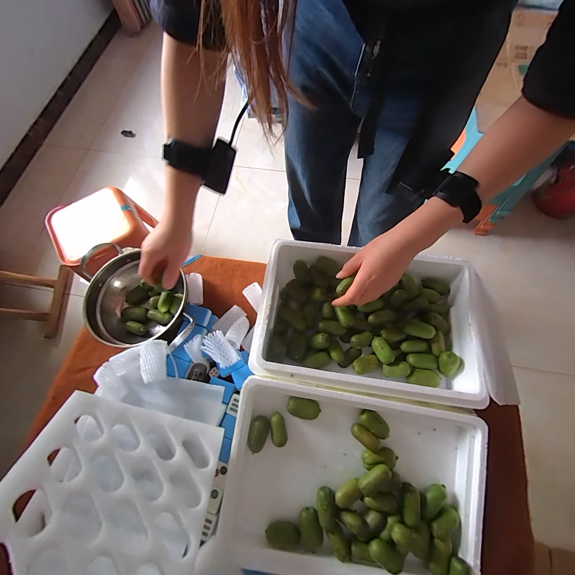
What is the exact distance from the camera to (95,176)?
1.40 metres

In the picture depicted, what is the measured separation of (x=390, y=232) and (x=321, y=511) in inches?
15.43

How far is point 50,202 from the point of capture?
1.37m

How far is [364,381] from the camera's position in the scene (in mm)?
367

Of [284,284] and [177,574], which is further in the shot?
[284,284]

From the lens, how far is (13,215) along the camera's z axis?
128.4cm

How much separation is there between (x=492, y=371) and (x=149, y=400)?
50.3 centimetres

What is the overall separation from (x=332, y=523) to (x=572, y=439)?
1.25m

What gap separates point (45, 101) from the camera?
169.0 cm

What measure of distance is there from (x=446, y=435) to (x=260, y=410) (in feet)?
0.92

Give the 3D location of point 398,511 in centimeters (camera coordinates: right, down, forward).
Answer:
(15.3, 30.9, 35.8)

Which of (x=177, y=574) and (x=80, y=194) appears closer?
(x=177, y=574)

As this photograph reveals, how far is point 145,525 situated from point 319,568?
0.778 ft

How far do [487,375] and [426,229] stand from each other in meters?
0.22

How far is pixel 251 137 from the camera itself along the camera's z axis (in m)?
1.20

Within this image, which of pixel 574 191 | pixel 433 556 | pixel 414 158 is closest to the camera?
pixel 433 556

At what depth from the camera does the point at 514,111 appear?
0.971 ft

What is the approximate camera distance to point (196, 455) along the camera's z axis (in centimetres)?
34.9

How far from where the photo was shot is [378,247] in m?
0.37

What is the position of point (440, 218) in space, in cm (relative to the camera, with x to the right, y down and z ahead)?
(19.7, -8.9, 33.4)

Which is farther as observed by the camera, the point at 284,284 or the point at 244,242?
the point at 244,242

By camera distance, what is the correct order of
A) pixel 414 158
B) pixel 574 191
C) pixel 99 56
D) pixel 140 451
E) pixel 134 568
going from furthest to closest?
pixel 99 56 → pixel 574 191 → pixel 414 158 → pixel 140 451 → pixel 134 568

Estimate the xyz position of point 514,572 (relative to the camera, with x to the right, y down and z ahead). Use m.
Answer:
(0.310, 0.389, 0.354)
